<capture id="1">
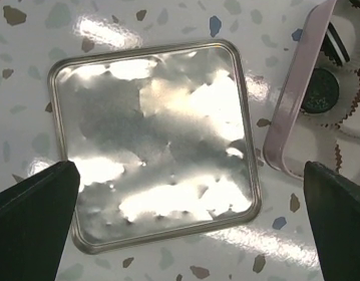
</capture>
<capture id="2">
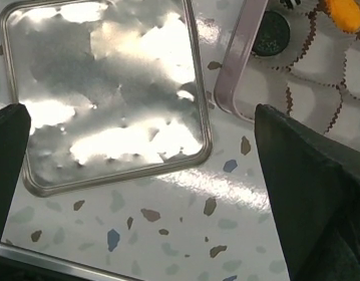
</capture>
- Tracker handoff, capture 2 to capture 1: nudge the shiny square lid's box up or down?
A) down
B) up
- A) down
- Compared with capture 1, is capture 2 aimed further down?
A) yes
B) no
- A) yes
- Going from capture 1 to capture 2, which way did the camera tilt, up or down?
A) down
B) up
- A) down
